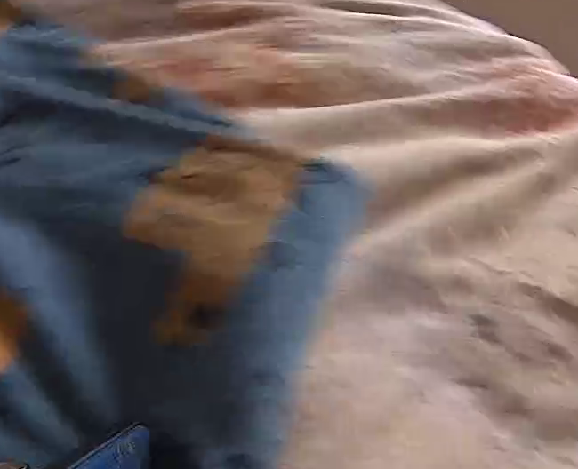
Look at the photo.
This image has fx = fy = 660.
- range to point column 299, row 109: 0.298 m
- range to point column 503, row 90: 0.362 m
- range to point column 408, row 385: 0.193 m
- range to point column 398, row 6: 0.397 m
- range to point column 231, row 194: 0.200 m
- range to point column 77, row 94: 0.230 m
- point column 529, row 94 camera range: 0.370 m
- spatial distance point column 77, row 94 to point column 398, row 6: 0.240 m
